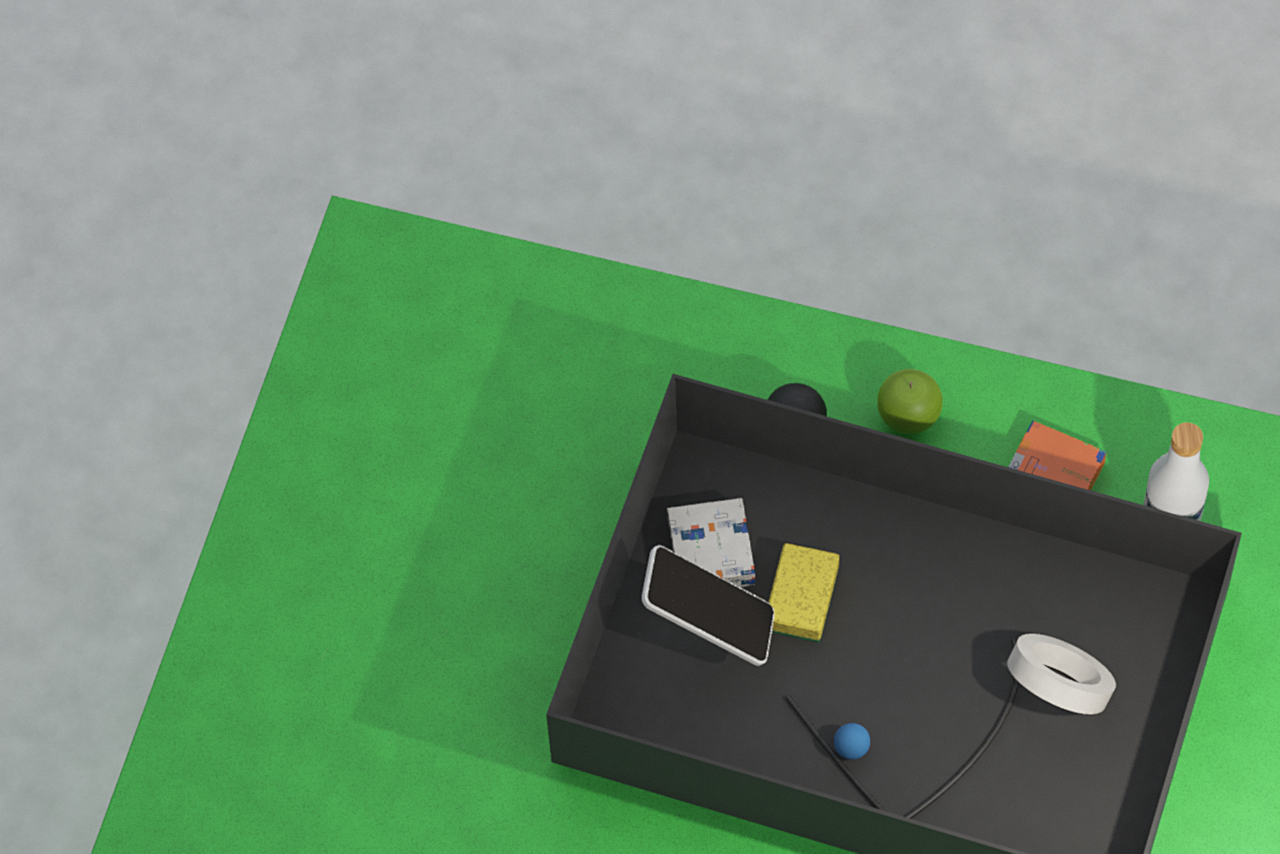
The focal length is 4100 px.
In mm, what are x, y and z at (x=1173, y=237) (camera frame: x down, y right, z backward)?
(-236, 664, -5103)

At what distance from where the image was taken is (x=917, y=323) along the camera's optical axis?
16.586 ft

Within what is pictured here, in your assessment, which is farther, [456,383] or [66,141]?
[66,141]

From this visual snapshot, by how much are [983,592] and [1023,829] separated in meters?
0.263

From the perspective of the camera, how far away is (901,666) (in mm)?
4175

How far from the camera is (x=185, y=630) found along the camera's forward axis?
4.216 meters

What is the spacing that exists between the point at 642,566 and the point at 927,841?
44.8 centimetres

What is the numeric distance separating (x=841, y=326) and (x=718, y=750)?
1.663 feet

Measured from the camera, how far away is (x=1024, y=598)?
4.207m

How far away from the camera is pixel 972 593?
421.1cm

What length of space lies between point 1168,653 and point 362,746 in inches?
32.45

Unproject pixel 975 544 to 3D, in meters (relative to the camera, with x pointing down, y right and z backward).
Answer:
(0.121, 0.347, -4.236)

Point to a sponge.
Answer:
(803, 591)

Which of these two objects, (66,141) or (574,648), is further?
(66,141)

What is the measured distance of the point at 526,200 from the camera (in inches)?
202.78

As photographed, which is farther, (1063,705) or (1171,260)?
(1171,260)

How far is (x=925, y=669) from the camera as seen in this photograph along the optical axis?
4.173 meters

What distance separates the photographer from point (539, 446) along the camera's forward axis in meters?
4.305
